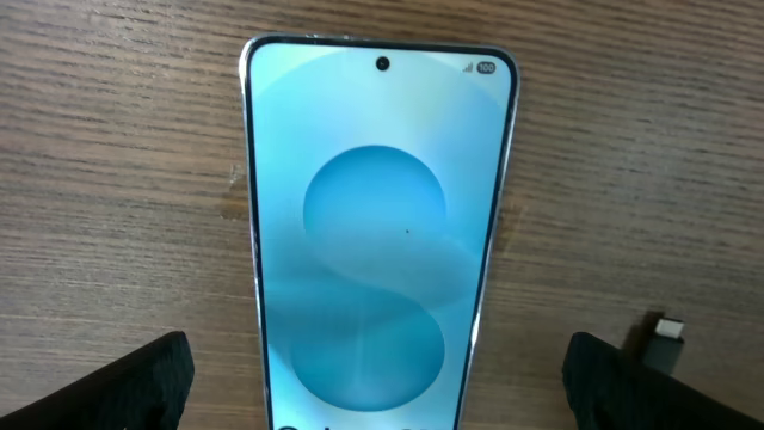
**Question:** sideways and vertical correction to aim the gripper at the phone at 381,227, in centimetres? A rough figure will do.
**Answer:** 0 centimeters right, 2 centimeters up

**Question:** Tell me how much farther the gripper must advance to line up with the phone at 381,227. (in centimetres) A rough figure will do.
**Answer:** about 3 centimeters

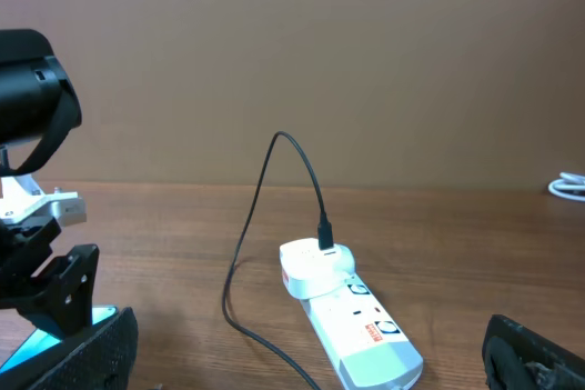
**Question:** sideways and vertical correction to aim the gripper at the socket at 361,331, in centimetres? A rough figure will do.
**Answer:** 4 centimeters right, 16 centimeters down

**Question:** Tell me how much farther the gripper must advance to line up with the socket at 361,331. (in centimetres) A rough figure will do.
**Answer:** about 16 centimeters

